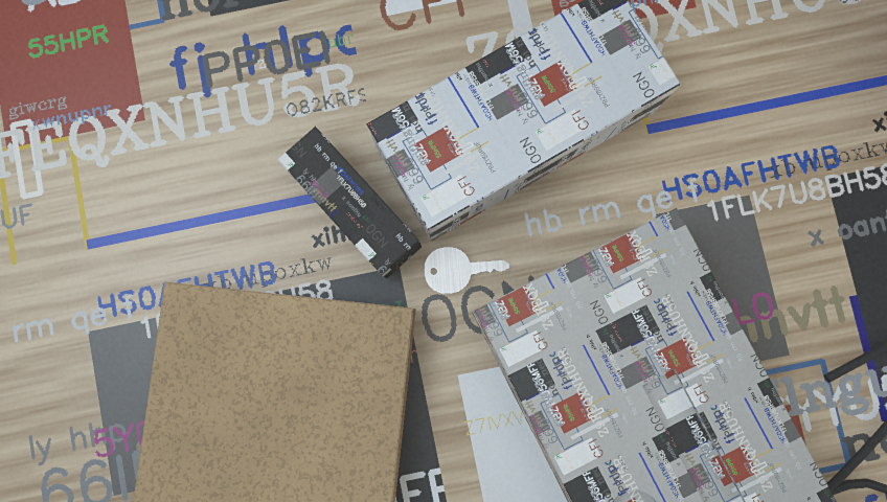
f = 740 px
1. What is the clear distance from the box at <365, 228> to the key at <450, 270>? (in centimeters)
0.6
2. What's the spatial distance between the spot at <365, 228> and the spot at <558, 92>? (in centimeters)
12.1
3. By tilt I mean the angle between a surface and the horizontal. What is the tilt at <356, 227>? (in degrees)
0
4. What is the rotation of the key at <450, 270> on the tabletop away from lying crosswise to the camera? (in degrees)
25
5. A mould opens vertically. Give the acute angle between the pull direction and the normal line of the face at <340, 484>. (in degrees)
0
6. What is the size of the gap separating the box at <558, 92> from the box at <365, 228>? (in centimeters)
0.6
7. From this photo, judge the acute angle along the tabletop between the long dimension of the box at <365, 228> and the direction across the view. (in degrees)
48
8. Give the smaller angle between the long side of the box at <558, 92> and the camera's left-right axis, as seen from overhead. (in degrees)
30
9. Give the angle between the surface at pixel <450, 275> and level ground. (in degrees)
0
